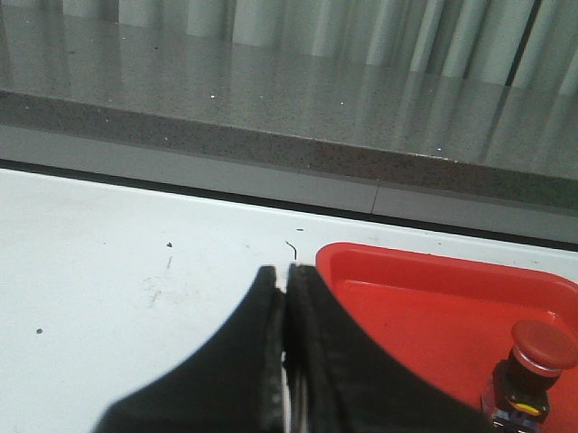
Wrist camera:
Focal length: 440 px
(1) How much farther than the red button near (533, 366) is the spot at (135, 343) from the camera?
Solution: 2.4 inches
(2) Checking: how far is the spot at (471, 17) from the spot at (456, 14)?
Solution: 1.4 inches
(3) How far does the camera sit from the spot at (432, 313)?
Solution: 16.0 inches
